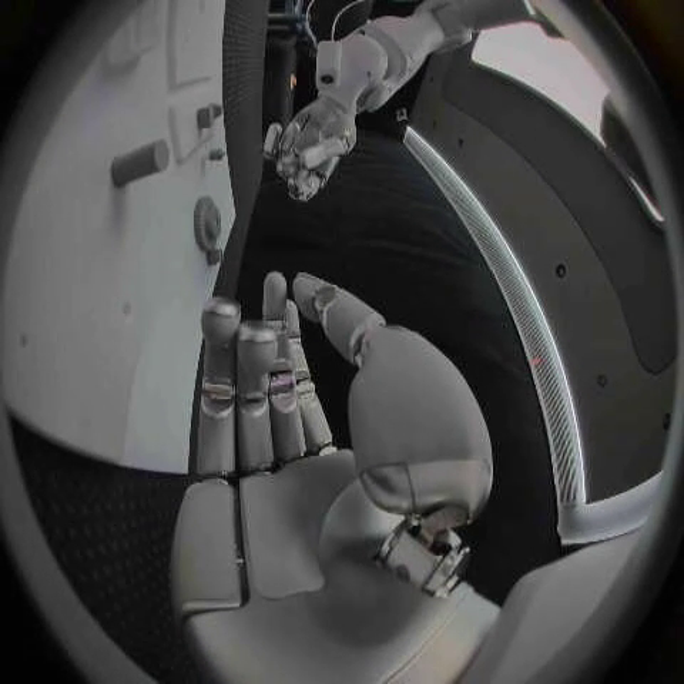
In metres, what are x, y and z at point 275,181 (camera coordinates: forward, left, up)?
(1.246, 0.473, 0.987)

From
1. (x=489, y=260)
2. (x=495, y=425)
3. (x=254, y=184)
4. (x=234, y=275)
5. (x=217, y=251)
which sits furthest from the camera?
(x=489, y=260)

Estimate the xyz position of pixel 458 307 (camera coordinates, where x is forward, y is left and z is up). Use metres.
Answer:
(1.093, -0.789, 0.175)

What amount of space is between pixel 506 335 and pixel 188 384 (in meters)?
1.739

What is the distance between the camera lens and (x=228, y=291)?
0.355 m

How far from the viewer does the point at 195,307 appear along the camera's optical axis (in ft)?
0.682

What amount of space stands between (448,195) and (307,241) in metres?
1.962

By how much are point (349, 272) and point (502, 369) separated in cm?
111.2

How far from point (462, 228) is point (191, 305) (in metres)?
2.231

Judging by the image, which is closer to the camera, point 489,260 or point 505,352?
point 505,352

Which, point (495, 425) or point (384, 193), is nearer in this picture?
point (495, 425)

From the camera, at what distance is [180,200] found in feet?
0.459

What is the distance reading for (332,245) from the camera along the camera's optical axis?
1060 mm

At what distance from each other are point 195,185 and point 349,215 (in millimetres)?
1212

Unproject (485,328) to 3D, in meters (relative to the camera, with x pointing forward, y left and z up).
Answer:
(1.081, -1.016, 0.067)

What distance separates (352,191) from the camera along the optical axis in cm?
137.4

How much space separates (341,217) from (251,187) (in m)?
0.836

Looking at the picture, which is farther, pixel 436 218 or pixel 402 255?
pixel 436 218

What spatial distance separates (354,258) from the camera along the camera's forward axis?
1.053 meters

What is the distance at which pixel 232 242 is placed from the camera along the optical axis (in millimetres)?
359

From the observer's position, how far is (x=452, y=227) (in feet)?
5.079

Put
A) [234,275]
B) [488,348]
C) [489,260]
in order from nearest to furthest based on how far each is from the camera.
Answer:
[234,275] < [488,348] < [489,260]

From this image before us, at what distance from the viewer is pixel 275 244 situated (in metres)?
0.988
